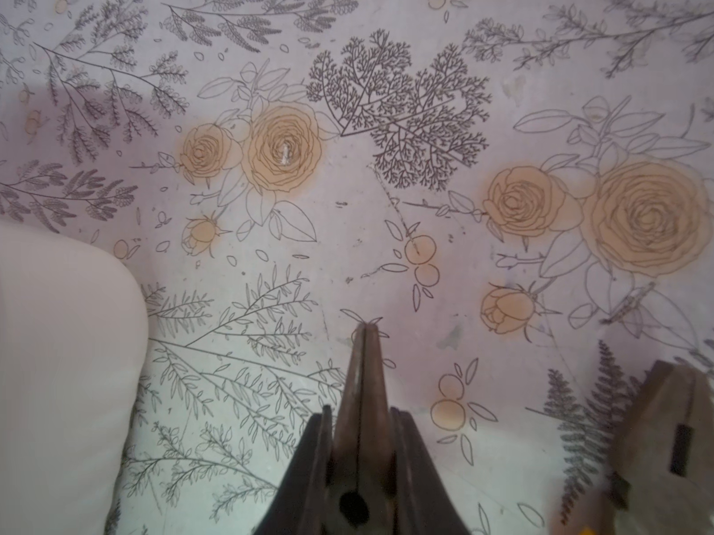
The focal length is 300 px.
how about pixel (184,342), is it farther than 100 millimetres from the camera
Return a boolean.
True

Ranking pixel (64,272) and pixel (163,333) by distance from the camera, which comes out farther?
Pixel (163,333)

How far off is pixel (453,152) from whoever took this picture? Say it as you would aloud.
One hundred twenty-five millimetres

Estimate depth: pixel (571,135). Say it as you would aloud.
One hundred sixteen millimetres

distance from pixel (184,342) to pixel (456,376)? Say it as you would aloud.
One hundred twenty-six millimetres

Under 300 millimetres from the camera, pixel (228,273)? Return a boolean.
True

